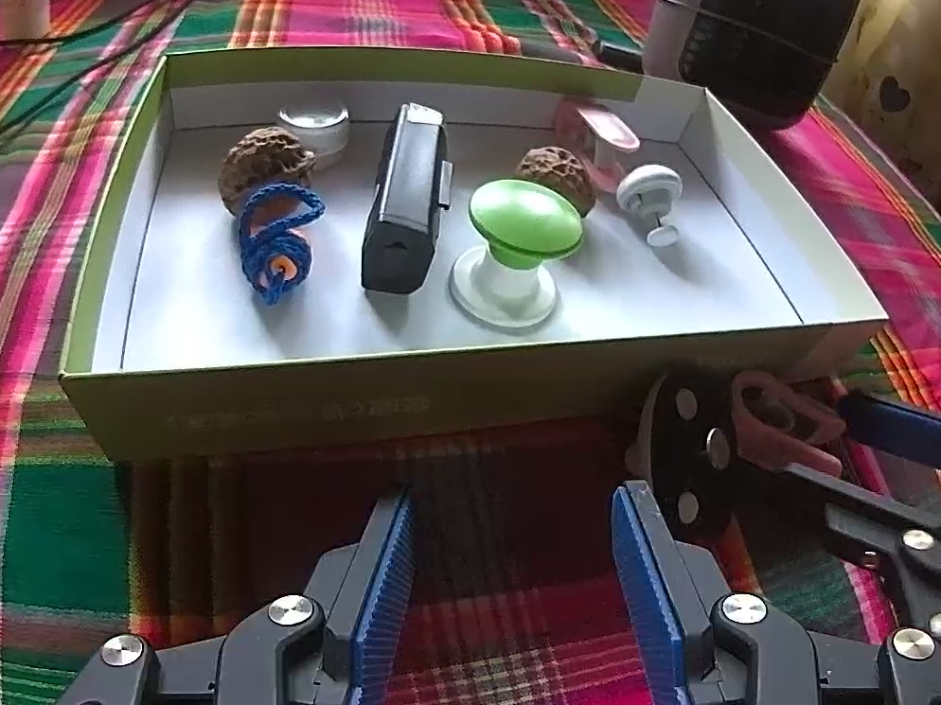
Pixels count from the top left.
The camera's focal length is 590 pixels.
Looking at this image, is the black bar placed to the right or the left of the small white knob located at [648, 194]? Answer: left
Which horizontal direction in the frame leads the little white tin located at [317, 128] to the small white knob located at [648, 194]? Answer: right
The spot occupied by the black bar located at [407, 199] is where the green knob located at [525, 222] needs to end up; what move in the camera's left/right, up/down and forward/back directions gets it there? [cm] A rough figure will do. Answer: left: 3 centimetres, up: 1 centimetre, forward: 0 centimetres
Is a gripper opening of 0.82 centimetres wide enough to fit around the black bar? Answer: nope
